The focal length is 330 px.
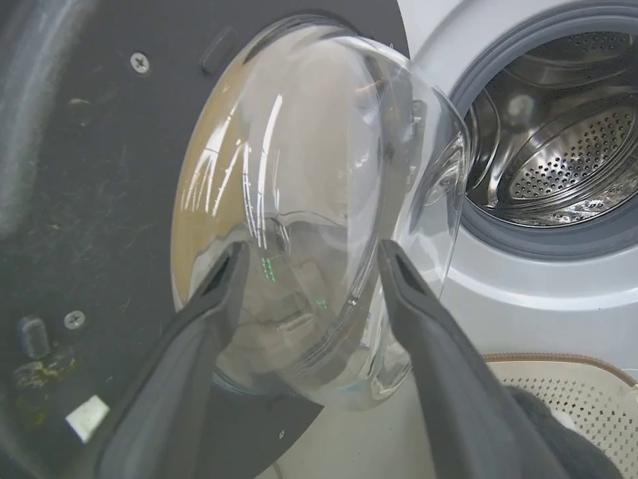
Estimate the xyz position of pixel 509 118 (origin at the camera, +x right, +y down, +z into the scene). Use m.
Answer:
(0.445, -0.284, 0.742)

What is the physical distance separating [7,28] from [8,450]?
0.17m

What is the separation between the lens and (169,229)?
0.17 m

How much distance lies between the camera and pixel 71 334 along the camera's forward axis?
0.14 meters

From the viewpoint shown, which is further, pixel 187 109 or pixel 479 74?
pixel 479 74

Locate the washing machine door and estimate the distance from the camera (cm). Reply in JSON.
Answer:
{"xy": [31, 167], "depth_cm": 11.6}

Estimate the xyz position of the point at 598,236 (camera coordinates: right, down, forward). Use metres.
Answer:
(0.407, -0.004, 0.459)

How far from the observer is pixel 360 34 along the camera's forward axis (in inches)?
10.49

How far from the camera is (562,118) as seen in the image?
707 millimetres

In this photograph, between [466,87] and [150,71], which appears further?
[466,87]

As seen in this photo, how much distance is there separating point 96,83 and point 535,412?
0.65 m

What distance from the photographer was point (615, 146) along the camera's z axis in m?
0.66

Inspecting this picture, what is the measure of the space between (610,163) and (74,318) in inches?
36.63

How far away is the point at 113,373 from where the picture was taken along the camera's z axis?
6.31 inches

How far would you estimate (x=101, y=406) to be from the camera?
6.21 inches

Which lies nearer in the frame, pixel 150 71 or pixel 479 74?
pixel 150 71

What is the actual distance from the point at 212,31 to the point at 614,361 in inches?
28.11

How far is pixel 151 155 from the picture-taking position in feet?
0.50
